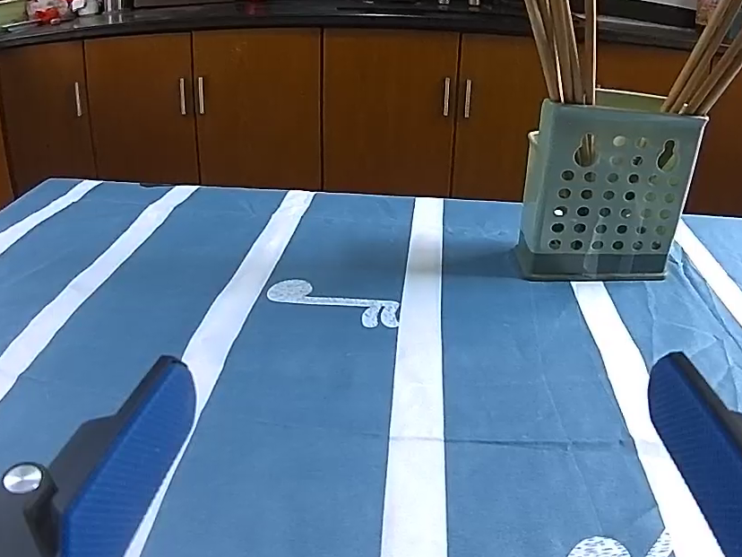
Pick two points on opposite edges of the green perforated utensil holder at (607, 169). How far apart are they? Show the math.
True size: about 15.0 cm
Edge pixels: (601, 279), (621, 92)
Size in pixels = sqrt((621 - 601)^2 + (279 - 92)^2) = 188 px
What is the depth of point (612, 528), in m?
0.208
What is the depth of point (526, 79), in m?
1.469
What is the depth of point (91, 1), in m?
1.712
